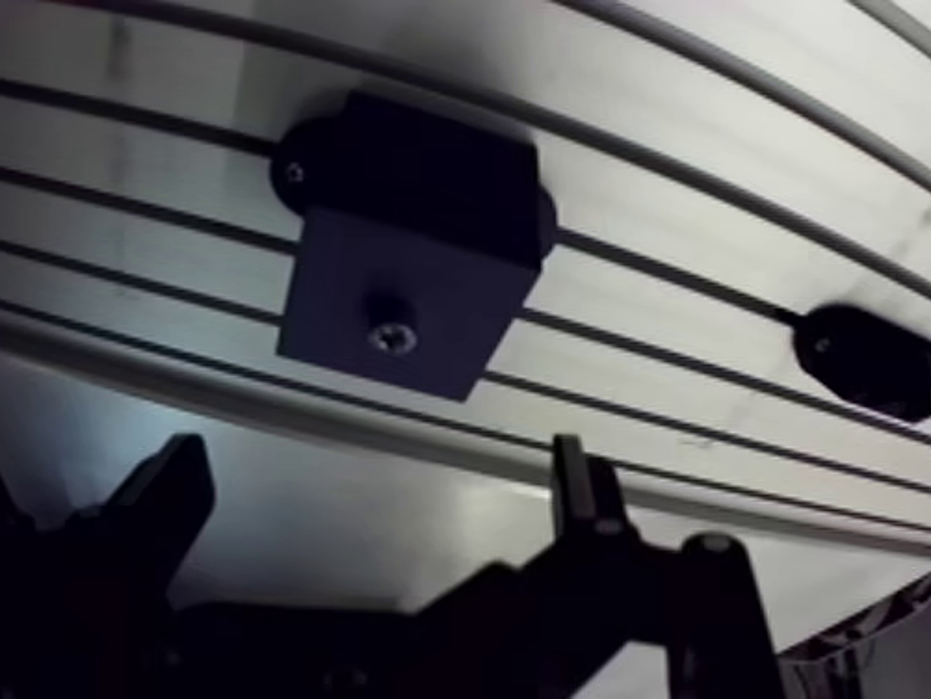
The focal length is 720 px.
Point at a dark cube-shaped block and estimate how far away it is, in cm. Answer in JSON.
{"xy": [417, 259], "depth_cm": 21.7}
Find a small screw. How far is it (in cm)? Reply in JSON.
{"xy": [391, 335], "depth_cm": 23.6}
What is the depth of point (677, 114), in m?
0.249
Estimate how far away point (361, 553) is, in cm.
52.1
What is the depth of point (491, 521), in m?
0.477
